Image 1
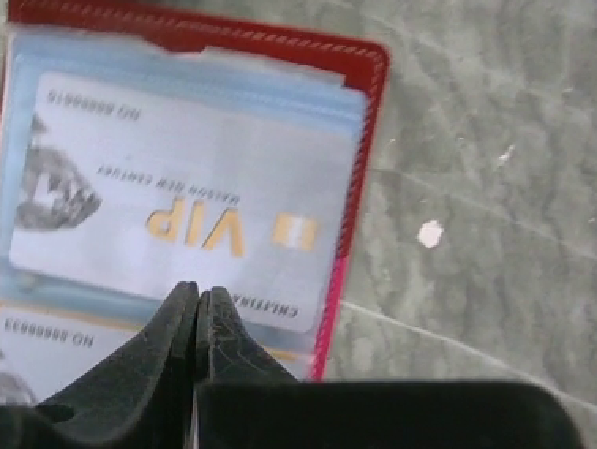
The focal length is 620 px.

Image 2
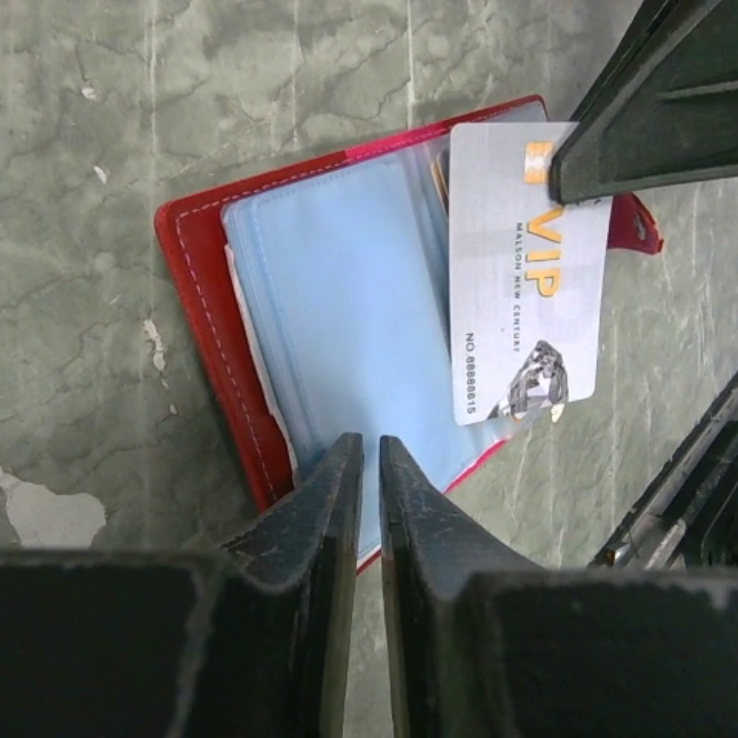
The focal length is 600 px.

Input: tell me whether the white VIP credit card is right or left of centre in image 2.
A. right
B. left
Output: A
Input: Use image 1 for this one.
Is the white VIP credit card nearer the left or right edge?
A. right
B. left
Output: B
